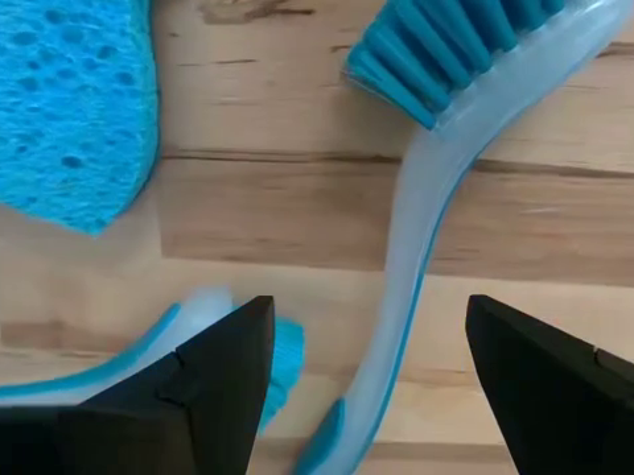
> how much do we shift the wrist sideways to center the fingers on the sponge at column 32, row 99
(in m) Tell me briefly.
It's 0.090 m left.
> how much do we shift the wrist sideways to center the fingers on the blue brush at column 435, row 199
(in m) Tell me briefly.
It's 0.021 m right.
> Please tell me if, in the camera image, the end effector must shift up or down to be aimed at the blue brush at column 435, row 199. Tell me briefly.
I'd say up.
> The sponge at column 32, row 99 — depth (m)? Tell me briefly.
Depth: 0.110 m.
